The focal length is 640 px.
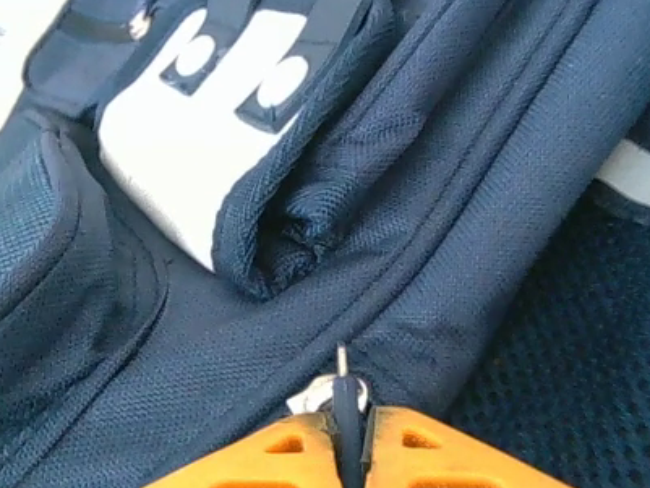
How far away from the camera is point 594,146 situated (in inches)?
4.31

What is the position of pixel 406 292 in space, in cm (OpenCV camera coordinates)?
(1.5, 0.9, 11.5)

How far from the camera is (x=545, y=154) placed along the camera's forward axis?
111 millimetres

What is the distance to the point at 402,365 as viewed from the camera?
0.11 meters

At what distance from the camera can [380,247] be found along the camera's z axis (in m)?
0.12

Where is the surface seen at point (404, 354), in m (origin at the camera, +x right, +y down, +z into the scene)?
(0.014, 0.019, 0.113)

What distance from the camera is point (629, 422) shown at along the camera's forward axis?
11.2 cm

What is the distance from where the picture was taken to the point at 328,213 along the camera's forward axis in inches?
4.46

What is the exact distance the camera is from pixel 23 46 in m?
0.55

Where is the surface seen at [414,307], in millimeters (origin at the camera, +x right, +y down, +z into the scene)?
(16, 11, 113)

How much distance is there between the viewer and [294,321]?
4.66 inches

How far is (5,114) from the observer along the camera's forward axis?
1.774ft
